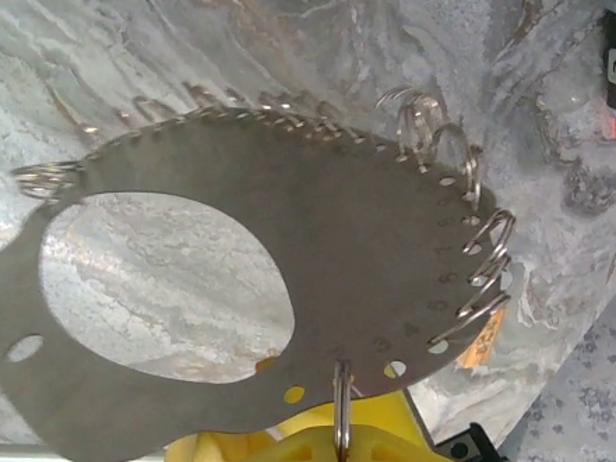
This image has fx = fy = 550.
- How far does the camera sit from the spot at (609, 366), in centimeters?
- Approx. 67.1 cm.
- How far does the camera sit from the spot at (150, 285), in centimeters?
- Approx. 29.4 cm.
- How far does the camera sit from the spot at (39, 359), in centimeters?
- Approx. 27.9 cm.
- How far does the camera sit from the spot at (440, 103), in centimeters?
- Approx. 33.7 cm.
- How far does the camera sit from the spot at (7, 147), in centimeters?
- Approx. 22.9 cm.
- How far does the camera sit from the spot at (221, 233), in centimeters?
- Approx. 30.1 cm.
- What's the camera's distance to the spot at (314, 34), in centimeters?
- Approx. 27.4 cm.
